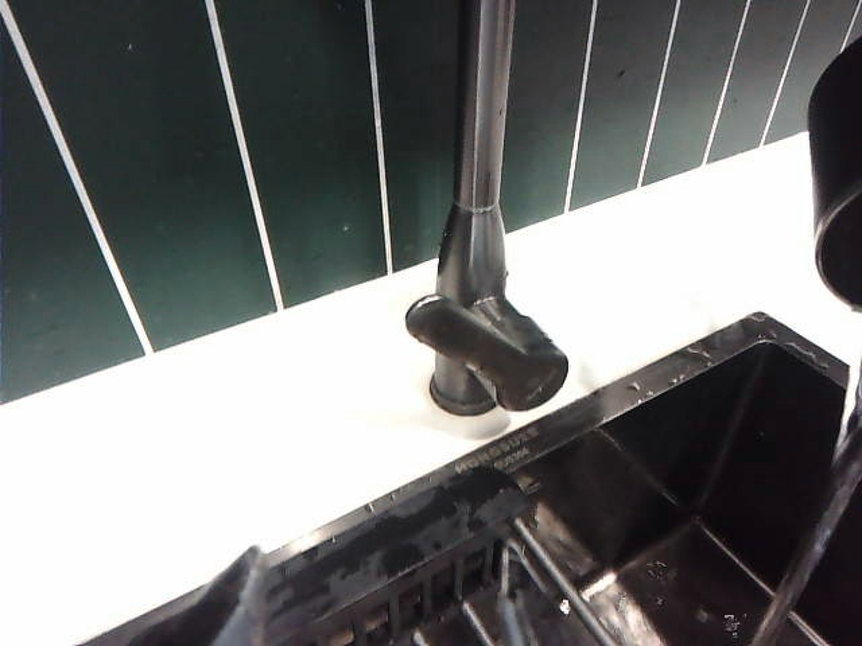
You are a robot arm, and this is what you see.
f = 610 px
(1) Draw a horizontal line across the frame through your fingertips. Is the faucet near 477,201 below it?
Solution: no
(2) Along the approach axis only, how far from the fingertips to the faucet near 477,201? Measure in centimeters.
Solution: about 23.5cm
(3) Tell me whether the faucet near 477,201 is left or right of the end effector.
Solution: right
